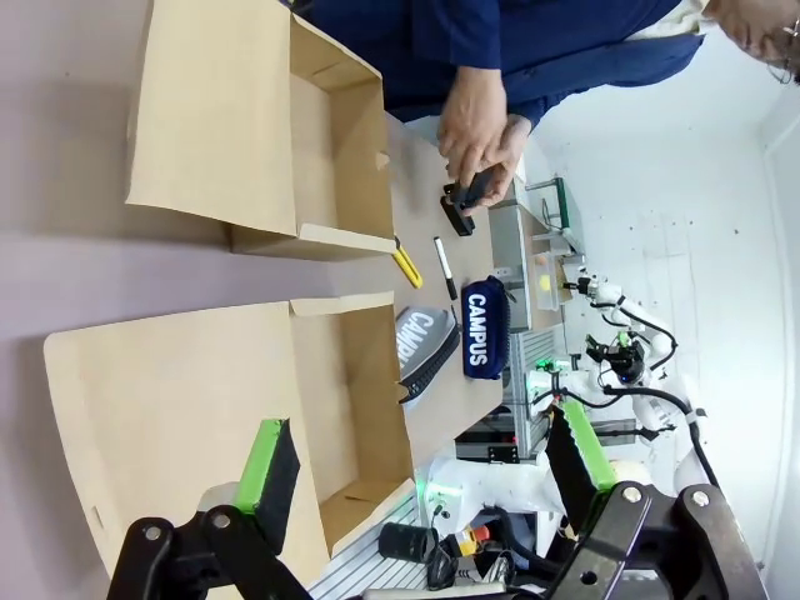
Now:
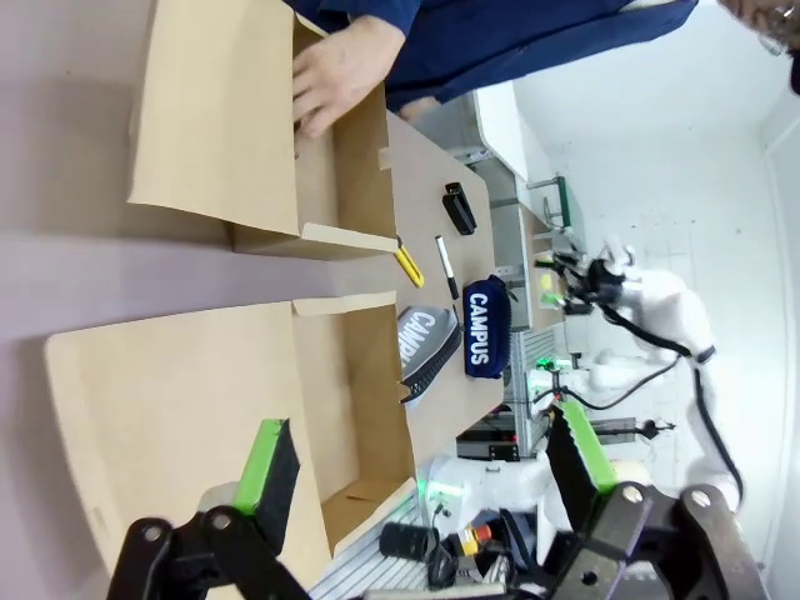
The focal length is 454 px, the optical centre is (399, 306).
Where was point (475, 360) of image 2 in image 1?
[474, 361]
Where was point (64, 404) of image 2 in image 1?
[63, 403]
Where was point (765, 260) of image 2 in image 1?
[764, 261]
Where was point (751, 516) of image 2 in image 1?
[752, 516]
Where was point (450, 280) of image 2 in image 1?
[448, 281]
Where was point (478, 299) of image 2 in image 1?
[476, 300]
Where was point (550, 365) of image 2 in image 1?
[550, 366]
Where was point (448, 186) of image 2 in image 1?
[446, 188]
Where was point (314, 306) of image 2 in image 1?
[312, 307]
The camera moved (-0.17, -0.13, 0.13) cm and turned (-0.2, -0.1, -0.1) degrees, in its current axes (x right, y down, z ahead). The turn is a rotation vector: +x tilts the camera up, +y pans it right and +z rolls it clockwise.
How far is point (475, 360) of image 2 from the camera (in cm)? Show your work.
Match in image 1: (474, 361)
Lens distortion: small
With the camera's turn undone = (474, 361) rotated by (0.2, 0.1, 0.1) degrees = (475, 360)
Parallax in x = 475 - 475 = 0 px, too small to triangulate
Depth ≈ 94.8 cm
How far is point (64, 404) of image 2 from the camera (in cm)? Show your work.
Match in image 1: (63, 403)
Lens distortion: too large to triangulate
Depth ≈ 21.4 cm
